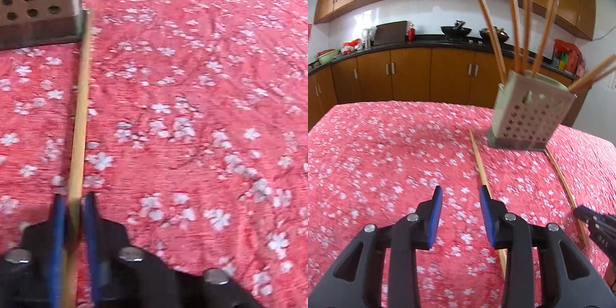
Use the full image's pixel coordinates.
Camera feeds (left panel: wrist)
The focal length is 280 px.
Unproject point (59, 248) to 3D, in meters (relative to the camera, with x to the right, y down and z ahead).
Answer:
(-0.029, 0.031, 0.082)

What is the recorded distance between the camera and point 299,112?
6.69 inches

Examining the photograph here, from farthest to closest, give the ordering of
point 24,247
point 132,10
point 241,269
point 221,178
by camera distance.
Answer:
point 132,10
point 221,178
point 241,269
point 24,247

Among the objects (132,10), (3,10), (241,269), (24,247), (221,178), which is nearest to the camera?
(24,247)

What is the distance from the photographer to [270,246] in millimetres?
118

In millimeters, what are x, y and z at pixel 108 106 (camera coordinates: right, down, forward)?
(-26, -28, 158)

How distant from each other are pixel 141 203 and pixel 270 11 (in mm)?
262

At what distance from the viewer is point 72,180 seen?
0.124 metres

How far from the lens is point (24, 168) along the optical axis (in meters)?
0.129

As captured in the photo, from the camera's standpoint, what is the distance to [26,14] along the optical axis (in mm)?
169

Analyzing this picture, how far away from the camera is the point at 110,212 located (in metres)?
0.122

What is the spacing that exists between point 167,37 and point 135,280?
18.6 cm

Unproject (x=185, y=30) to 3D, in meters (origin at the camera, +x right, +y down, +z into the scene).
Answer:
(0.031, -0.101, 0.215)

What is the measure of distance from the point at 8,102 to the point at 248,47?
19.0 cm

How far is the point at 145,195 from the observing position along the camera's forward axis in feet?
0.421

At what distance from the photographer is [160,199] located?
5.03 inches

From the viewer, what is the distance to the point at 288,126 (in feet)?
0.530

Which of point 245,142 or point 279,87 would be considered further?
point 279,87

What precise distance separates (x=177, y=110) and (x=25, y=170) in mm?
92

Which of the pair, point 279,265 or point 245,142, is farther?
point 245,142

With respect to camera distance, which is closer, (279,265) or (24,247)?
(24,247)

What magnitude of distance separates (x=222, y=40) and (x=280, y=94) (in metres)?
0.068

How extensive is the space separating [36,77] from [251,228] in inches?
6.32
